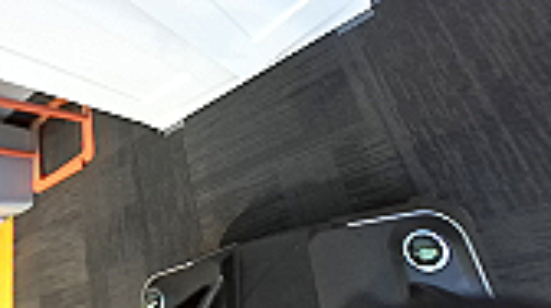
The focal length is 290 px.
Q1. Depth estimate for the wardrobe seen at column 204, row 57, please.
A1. ~80.2 cm

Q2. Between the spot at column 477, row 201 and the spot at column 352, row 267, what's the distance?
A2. ~36.9 cm

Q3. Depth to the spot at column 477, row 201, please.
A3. ~61.4 cm

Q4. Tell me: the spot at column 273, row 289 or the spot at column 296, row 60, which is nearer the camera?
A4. the spot at column 273, row 289

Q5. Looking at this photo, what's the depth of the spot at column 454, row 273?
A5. ~38.1 cm

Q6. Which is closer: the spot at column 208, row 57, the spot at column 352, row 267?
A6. the spot at column 352, row 267

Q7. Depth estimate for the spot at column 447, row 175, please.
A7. ~64.9 cm

